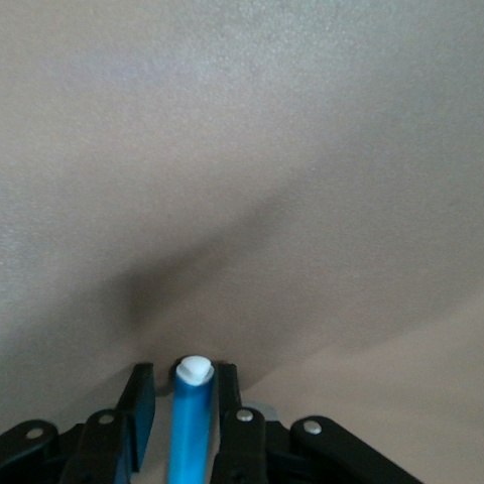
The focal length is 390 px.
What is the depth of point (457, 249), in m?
0.156
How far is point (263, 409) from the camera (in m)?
0.169
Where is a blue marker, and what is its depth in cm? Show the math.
Location: (194, 373)
Opposite edges: (173, 419), (210, 421)
Apparent size = √((210 − 173)² + (421 − 419)²) = 37 px
Actual size ≈ 1.4 cm
Depth = focal length × actual size / apparent size = 390 × 1.4 / 37 = 14.8 cm
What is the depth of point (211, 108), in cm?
13.6
